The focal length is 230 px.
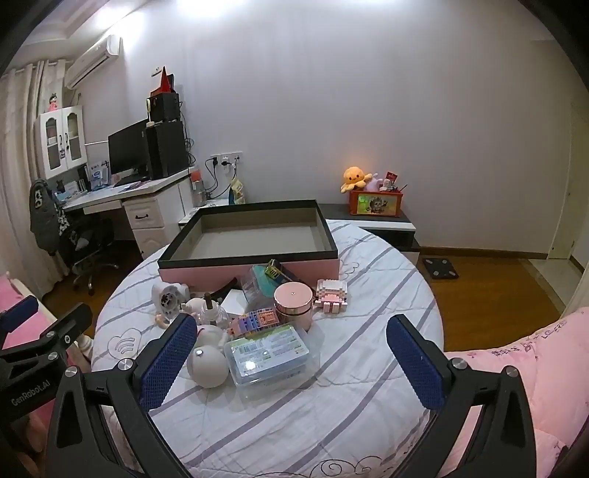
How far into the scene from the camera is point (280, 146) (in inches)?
55.22

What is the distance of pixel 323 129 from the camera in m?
1.310

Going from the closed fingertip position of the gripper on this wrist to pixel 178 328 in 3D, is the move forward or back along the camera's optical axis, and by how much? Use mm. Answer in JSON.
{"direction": "back", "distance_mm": 39}

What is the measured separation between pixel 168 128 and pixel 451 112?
6.385 feet

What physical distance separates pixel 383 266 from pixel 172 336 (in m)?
0.356

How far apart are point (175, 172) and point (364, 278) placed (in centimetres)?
143.8

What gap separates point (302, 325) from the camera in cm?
25.8

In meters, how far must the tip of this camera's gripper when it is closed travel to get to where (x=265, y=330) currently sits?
0.118

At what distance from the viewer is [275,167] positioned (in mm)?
1479

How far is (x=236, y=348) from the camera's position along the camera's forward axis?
21.3 centimetres

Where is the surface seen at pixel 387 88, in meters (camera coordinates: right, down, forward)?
(0.637, -1.074, 1.095)

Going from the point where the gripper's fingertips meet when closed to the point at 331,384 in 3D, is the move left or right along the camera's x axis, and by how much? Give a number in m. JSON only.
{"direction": "right", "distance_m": 0.041}

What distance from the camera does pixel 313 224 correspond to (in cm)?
51.9

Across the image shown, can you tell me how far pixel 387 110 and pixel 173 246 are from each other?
58.53 inches

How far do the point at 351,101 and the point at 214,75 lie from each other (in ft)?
3.154

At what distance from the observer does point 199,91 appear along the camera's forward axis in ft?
4.009

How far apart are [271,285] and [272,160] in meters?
1.350

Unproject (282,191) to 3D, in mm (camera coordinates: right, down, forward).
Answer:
(-50, -430, 1560)

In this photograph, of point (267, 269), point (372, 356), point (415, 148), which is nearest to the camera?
point (372, 356)

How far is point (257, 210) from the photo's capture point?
1.696 ft

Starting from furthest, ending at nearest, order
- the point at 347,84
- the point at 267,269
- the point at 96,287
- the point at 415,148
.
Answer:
the point at 96,287
the point at 415,148
the point at 347,84
the point at 267,269

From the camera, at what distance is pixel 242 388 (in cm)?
20.0

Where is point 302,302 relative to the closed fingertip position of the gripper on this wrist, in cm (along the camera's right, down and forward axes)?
(1.2, 1.9, 11.9)

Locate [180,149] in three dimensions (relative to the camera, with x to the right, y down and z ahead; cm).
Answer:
(-75.9, -71.3, 133.5)

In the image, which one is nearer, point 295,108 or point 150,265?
point 150,265

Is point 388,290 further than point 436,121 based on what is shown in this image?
No

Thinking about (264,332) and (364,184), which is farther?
(364,184)
